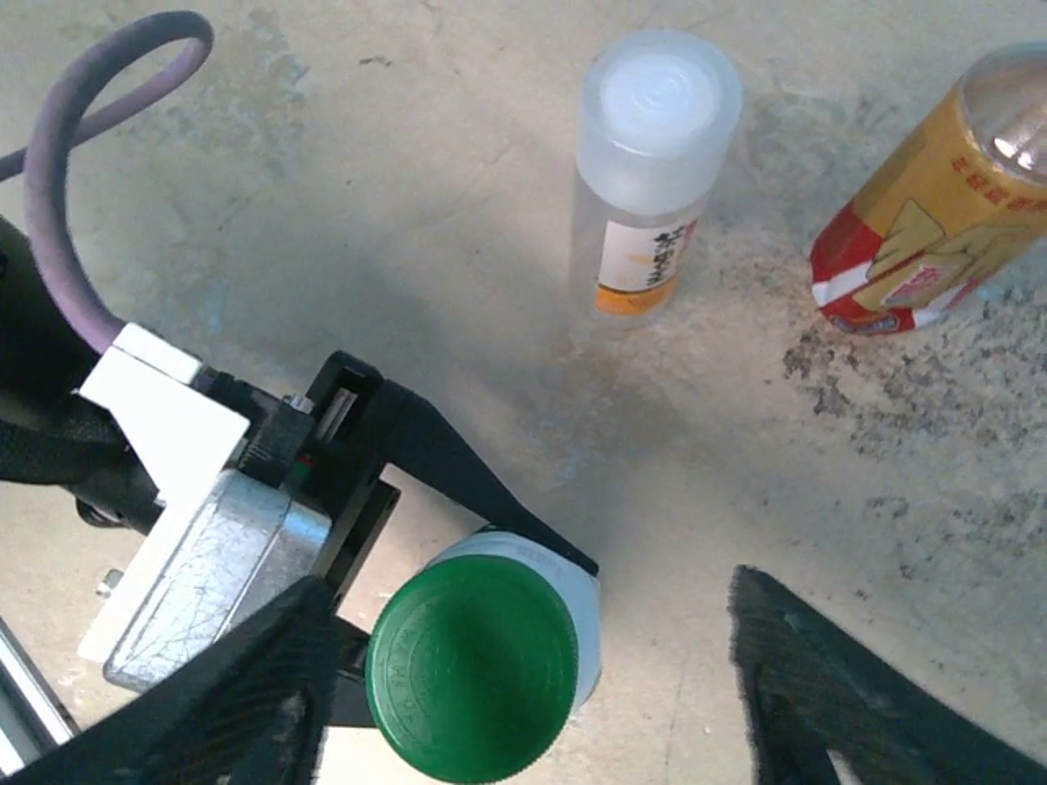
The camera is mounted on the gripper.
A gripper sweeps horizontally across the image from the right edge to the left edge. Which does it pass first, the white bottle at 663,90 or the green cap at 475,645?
the white bottle
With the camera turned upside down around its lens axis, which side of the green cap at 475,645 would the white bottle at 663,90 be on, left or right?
left
